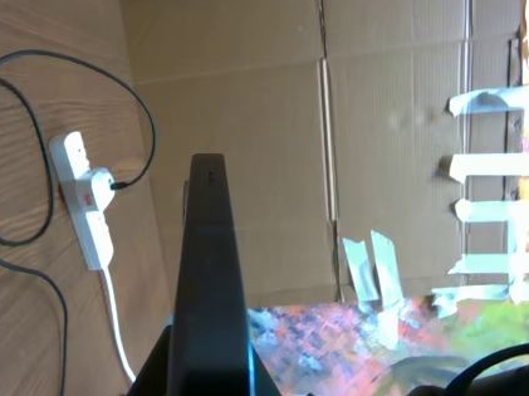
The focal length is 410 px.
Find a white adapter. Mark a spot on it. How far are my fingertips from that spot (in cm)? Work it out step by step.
Where the fingertips would meet: pixel (207, 347), depth ~ 9.5 cm
White adapter: pixel (86, 182), depth ~ 54.1 cm
Forward = object depth - fingertip depth = 54.1 - 9.5 = 44.6 cm
Right of the fingertips ~ -16.5 cm
Down from the fingertips ~ -6.0 cm
Total distance = sqrt(forward**2 + right**2 + down**2) = sqrt(44.6**2 + (-16.5)**2 + (-6.0)**2) = 47.9 cm
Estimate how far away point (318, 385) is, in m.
1.152
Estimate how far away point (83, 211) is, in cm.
56.0
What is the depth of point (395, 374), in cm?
111.8
